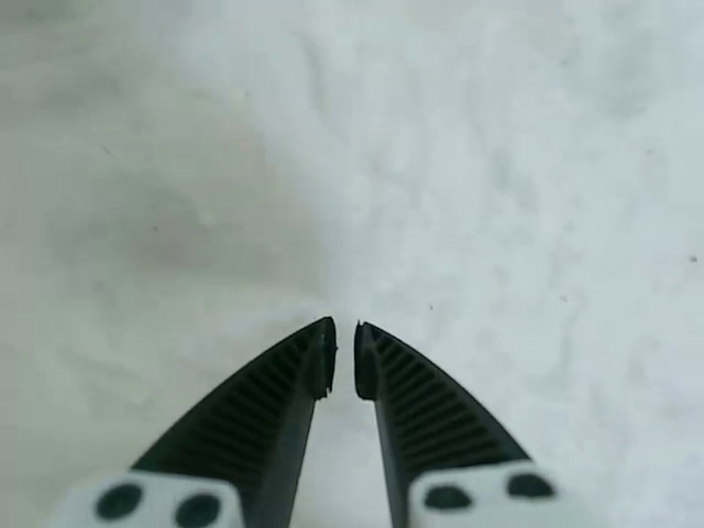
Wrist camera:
Prompt: How far away from the viewer does the spot at pixel <314, 286> sit?
Response: 5.5 in.

Prompt: Could you estimate how far the spot at pixel <491, 256> is from the camera?
Response: 5.2 in.

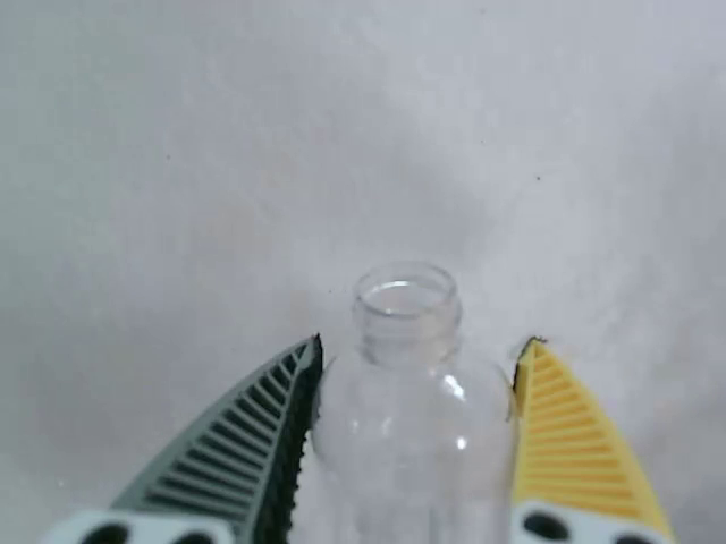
Prompt: How far away from the viewer does the spot at pixel <535, 300> sit?
Response: 5.9 in.

Prompt: Could you estimate how far the spot at pixel <64, 407> is from the camera?
Response: 6.3 in.

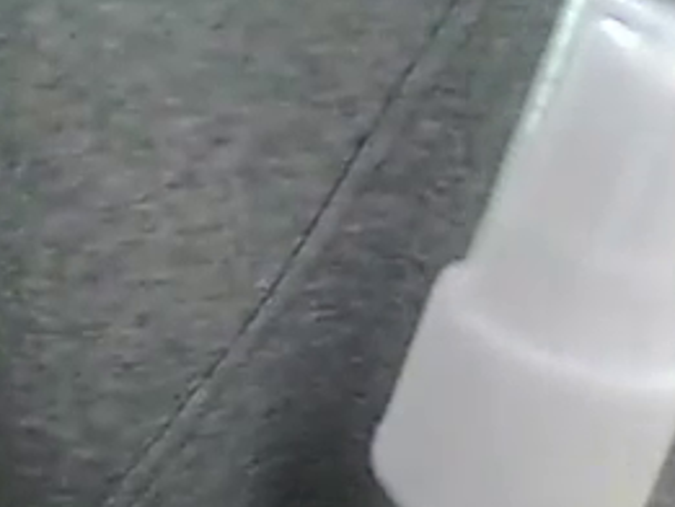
Prompt: How far away from the viewer does the spot at pixel <65, 221> sit?
Response: 11.4 in.

Prompt: Could you estimate how far the spot at pixel <673, 143> is from the camera?
Response: 3.5 in.

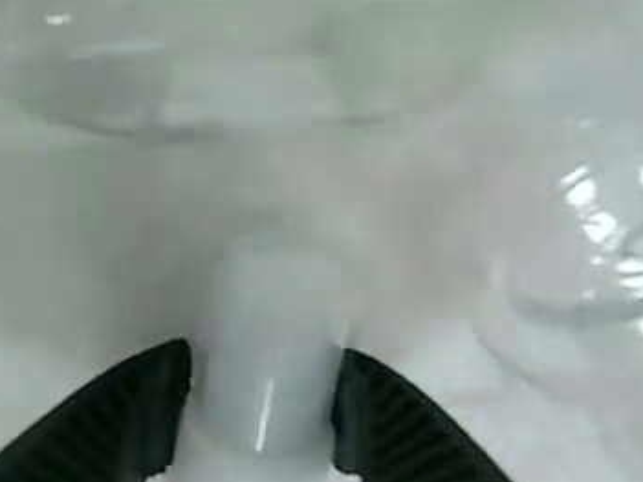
Prompt: How far away from the viewer does the spot at pixel <292, 328> sit?
Response: 4.9 in.

Prompt: Could you estimate how far the spot at pixel <6, 383> is from the camera?
Response: 5.2 in.

